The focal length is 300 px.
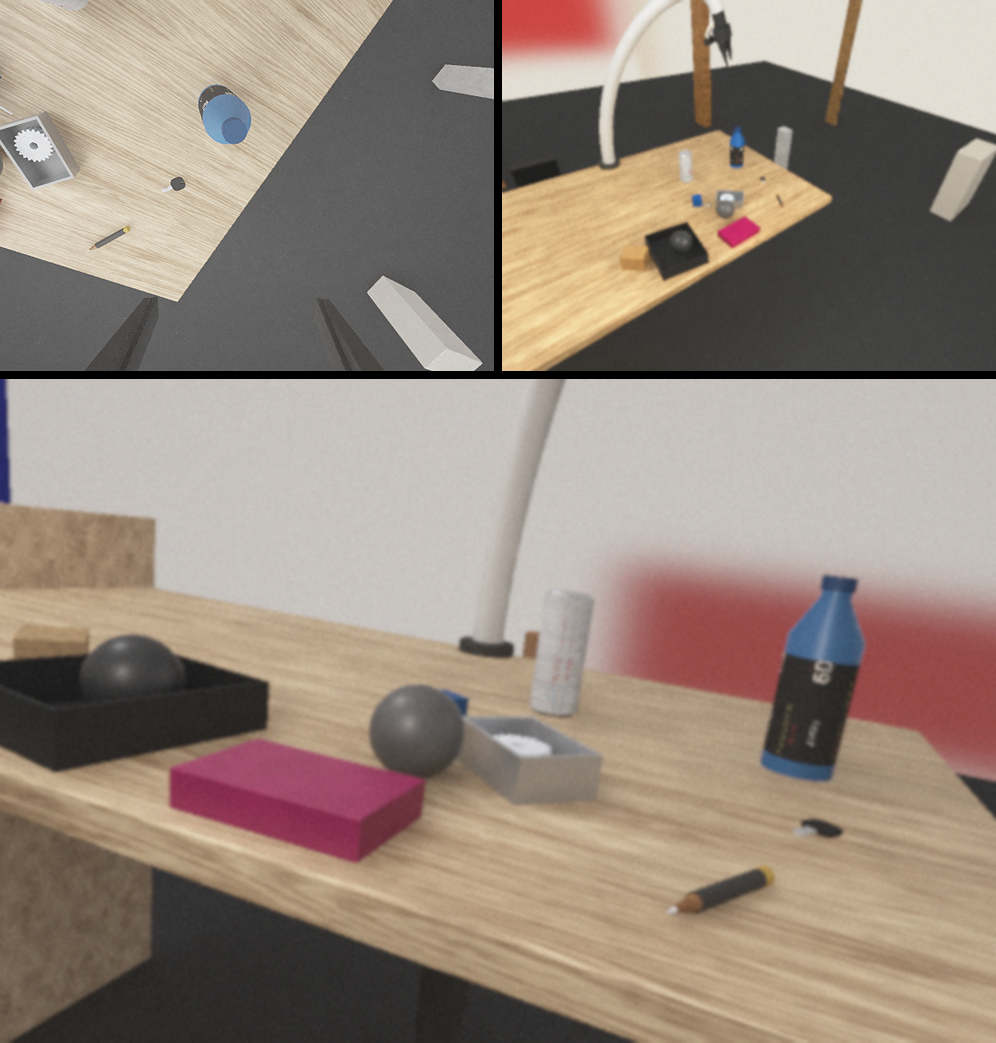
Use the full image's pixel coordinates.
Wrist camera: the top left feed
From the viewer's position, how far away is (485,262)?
2.275 m

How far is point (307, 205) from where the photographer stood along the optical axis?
1.697 metres

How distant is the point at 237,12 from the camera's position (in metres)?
0.464

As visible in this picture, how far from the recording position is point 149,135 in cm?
51.6

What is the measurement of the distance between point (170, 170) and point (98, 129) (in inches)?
5.42

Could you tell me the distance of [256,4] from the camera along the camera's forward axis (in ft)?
1.528

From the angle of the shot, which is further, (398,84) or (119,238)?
(398,84)

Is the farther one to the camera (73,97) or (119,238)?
(119,238)

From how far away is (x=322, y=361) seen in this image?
2.387 meters

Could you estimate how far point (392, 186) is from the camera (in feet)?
5.794

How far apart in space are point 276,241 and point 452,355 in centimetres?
112.4

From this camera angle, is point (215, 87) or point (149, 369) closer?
point (215, 87)

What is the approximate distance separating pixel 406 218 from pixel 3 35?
2.069 meters

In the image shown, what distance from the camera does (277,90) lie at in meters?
0.530

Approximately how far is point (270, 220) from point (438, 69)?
1.160 m

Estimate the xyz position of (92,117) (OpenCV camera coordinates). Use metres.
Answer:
(-0.254, -0.112, 0.484)

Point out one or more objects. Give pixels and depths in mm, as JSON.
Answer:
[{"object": "marker", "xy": [110, 238], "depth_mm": 572}, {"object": "gear", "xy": [30, 145], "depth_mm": 464}, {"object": "bottle", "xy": [224, 115], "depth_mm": 370}, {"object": "tray", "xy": [36, 168], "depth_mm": 497}, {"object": "key", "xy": [175, 184], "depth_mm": 561}]

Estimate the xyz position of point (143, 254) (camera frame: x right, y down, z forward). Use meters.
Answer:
(-0.217, 0.145, 0.616)
